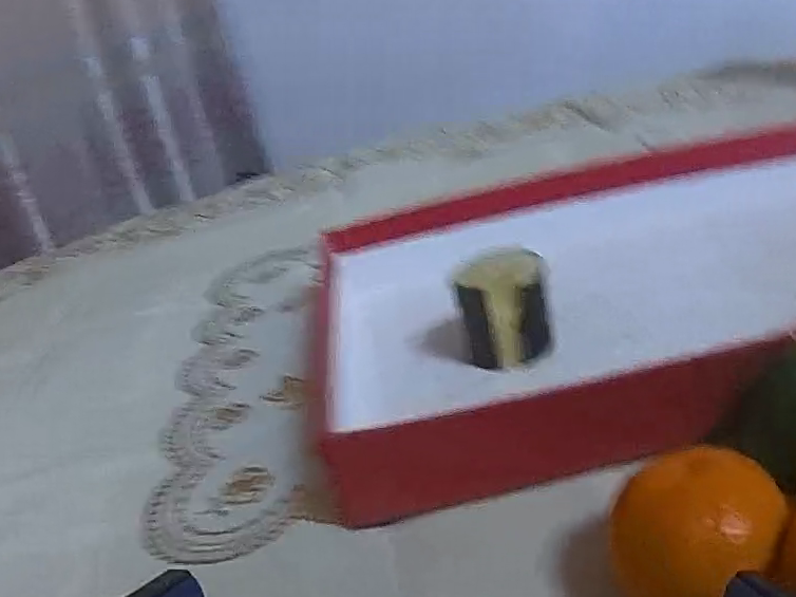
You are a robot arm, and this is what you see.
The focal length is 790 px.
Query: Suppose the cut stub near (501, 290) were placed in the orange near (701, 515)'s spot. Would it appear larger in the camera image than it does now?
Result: yes
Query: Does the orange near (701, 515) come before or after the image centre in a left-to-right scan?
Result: after
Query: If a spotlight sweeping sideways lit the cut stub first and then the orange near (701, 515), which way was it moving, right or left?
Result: right
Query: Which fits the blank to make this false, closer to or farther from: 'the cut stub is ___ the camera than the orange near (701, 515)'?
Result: closer to
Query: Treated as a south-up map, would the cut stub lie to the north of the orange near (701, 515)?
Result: no
